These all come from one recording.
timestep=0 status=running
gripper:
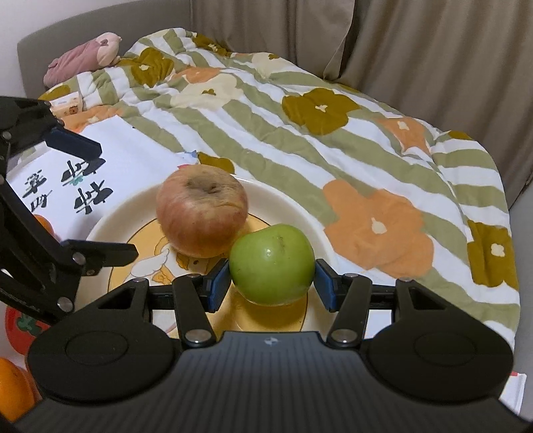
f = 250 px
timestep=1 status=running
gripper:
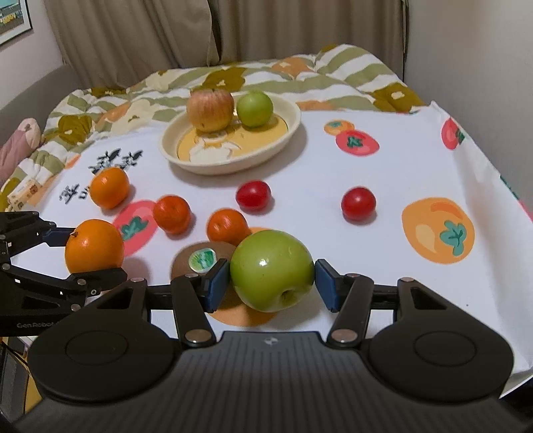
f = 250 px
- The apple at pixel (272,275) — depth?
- 12.0 cm
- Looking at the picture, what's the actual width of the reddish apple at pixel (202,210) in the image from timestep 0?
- 6.7 cm
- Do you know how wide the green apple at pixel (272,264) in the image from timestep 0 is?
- 4.6 cm
